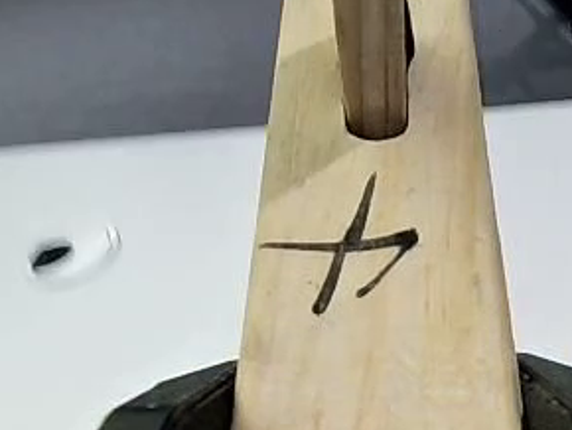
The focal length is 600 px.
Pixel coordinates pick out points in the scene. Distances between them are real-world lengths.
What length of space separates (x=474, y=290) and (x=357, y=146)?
3.6cm

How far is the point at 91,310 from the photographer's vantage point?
1.164 feet

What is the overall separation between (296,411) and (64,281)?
0.334 metres

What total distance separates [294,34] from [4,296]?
32.0cm

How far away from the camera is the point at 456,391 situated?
0.077 m

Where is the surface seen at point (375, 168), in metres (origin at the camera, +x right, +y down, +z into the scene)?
(0.016, -0.008, 0.107)

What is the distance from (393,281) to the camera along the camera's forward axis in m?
0.091

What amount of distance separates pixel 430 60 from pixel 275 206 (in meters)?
0.044

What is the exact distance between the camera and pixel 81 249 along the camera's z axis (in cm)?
40.8

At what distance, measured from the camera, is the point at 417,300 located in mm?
88

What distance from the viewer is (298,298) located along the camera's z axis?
93 mm

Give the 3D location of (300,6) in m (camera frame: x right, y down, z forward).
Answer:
(0.004, -0.042, 0.137)

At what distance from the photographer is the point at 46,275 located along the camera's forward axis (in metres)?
0.395

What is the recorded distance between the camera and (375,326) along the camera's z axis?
8.6 centimetres

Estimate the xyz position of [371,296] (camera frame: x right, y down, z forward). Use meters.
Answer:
(0.013, 0.012, 0.090)

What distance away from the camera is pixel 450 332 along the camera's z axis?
8.3cm
